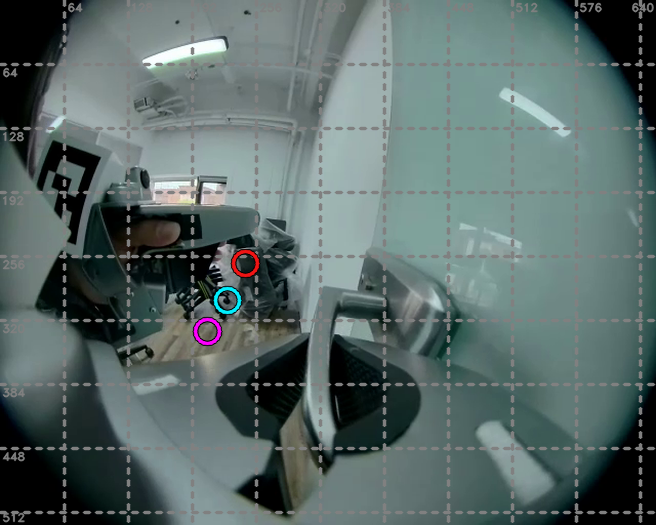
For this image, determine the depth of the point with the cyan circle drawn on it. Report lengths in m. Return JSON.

{"result_m": 1.6}

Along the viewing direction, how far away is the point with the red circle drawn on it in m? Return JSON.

{"result_m": 1.3}

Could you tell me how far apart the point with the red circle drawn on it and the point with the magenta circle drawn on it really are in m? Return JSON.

{"result_m": 0.8}

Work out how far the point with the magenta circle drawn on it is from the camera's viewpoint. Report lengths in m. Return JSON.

{"result_m": 1.2}

